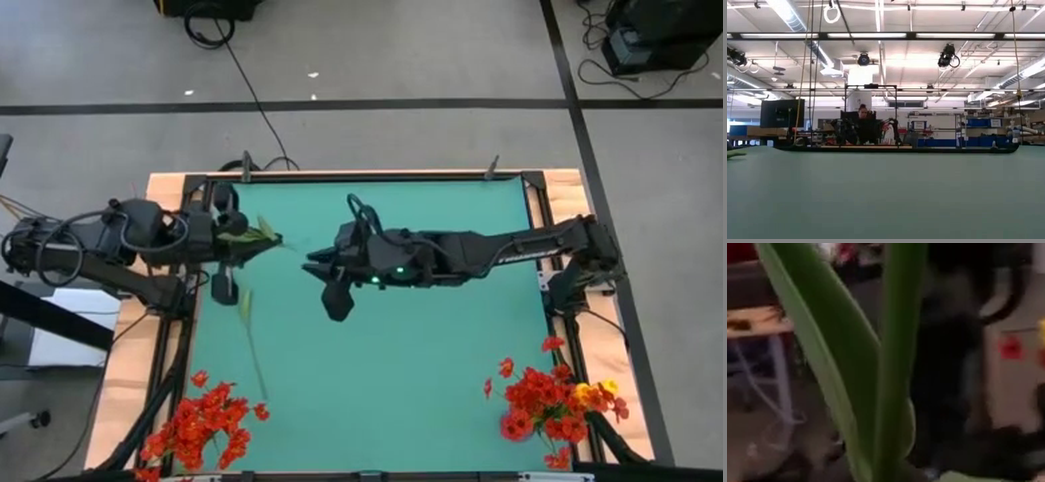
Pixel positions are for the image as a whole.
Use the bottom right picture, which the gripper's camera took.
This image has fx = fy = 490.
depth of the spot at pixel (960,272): 23.5 centimetres
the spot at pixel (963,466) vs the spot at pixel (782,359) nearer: the spot at pixel (963,466)
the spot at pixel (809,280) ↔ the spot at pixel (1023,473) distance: 13.1 centimetres
